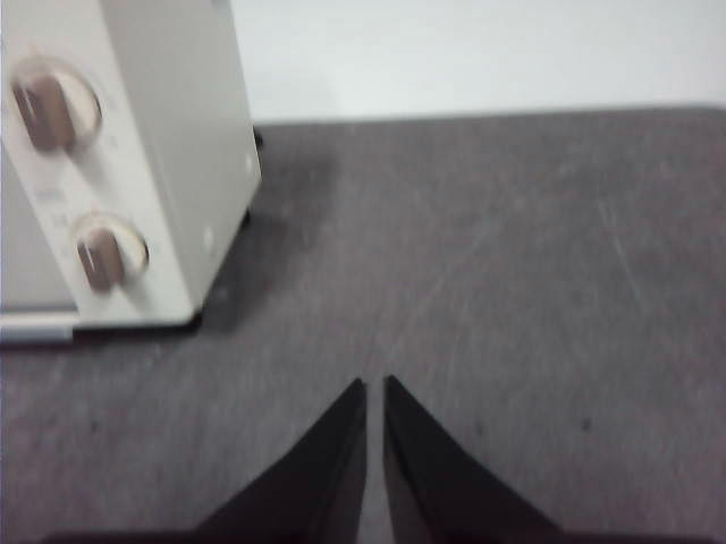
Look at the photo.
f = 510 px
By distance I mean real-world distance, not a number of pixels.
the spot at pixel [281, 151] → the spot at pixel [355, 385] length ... 52.1 centimeters.
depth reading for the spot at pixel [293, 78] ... 65.9 centimeters.
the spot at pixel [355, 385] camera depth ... 11.5 centimeters.
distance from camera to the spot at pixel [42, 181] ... 24.2 centimeters.
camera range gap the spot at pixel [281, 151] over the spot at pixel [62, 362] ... 29.1 centimeters.
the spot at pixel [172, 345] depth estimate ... 31.6 centimeters.
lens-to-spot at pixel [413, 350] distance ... 30.4 centimeters.
